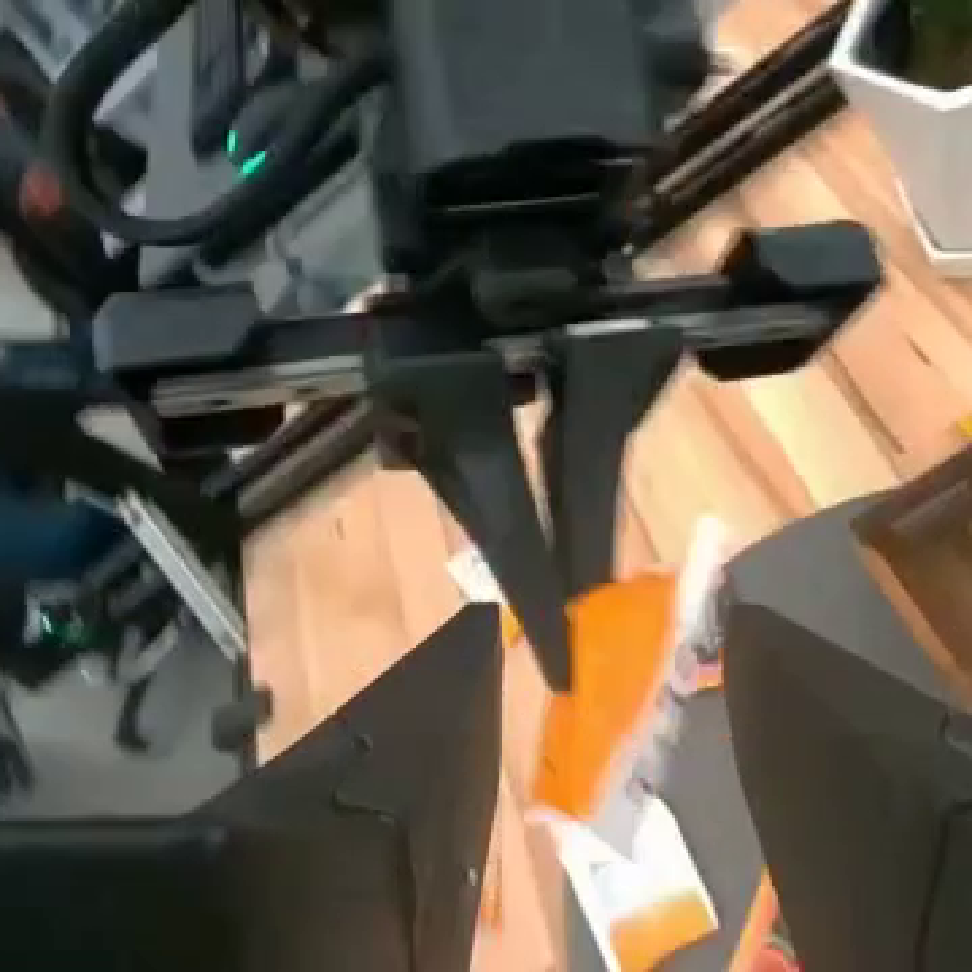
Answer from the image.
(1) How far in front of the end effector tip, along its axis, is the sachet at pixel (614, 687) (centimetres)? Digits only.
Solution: 5.5
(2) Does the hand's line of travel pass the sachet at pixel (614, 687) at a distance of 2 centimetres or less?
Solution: no
